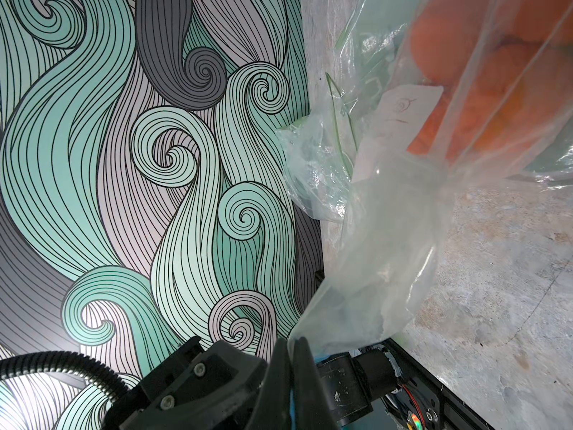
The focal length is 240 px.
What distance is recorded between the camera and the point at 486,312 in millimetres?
257

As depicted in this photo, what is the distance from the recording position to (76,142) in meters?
0.480

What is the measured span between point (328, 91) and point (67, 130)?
517 millimetres

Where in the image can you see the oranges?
(477,94)

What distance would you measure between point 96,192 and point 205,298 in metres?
0.325

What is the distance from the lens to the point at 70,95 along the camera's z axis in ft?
1.541

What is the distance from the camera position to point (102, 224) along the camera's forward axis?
0.511 meters

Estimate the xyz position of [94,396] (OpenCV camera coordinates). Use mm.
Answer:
(-422, 372, 536)

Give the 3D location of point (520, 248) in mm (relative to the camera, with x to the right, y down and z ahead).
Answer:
(213, 28, 218)

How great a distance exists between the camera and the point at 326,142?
48.3 cm

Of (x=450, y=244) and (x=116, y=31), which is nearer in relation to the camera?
(x=450, y=244)

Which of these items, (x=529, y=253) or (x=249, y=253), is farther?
(x=249, y=253)

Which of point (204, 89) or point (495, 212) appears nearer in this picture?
point (495, 212)

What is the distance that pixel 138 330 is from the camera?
0.559m

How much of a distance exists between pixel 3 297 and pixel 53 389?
0.665 feet

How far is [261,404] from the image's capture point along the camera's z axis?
64mm

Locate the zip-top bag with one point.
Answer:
(384, 230)

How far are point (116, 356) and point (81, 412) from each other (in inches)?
4.79

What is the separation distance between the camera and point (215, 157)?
58.4 centimetres
